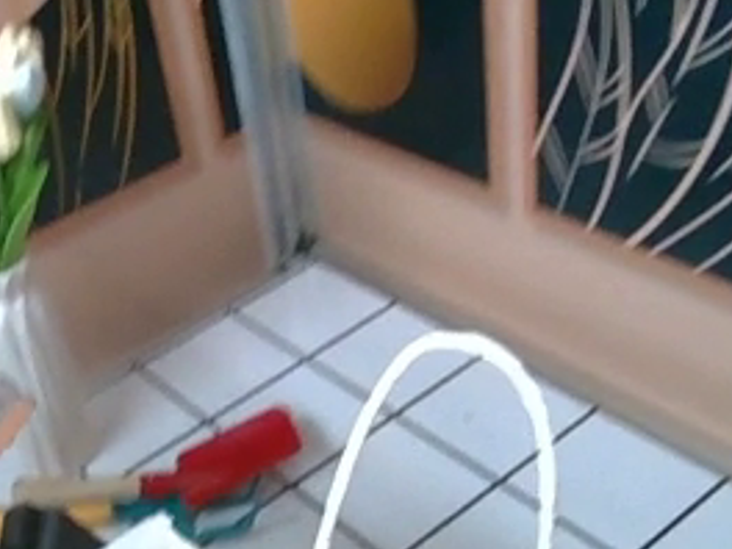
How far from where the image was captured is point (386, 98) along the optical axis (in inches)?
35.24

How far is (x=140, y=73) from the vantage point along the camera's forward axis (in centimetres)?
89.9

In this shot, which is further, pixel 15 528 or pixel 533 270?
pixel 533 270

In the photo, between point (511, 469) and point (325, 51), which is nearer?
point (511, 469)

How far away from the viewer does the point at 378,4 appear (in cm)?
85.0

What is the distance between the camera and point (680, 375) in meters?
0.794

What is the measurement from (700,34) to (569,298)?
0.766ft

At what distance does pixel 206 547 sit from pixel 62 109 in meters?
0.369

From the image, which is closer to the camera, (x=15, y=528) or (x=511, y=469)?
(x=15, y=528)

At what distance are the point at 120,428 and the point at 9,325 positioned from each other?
0.529ft

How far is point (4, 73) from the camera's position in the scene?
643 mm

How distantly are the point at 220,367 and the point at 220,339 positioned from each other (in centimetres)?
3.8

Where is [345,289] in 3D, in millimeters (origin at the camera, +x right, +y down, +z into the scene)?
(-20, 13, 958)

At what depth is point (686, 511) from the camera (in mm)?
727

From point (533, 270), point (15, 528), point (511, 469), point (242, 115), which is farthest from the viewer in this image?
point (242, 115)

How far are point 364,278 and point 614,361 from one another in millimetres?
236

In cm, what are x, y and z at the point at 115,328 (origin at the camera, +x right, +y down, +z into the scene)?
(-21.9, 4.7, 94.1)

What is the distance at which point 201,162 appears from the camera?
97.5 centimetres

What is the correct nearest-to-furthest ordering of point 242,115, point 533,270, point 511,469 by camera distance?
point 511,469 < point 533,270 < point 242,115

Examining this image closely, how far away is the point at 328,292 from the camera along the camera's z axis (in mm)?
960

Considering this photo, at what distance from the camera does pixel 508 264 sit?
875mm

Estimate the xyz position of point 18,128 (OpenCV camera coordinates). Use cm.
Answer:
(-20.9, -8.9, 64.2)

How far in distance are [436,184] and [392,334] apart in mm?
124
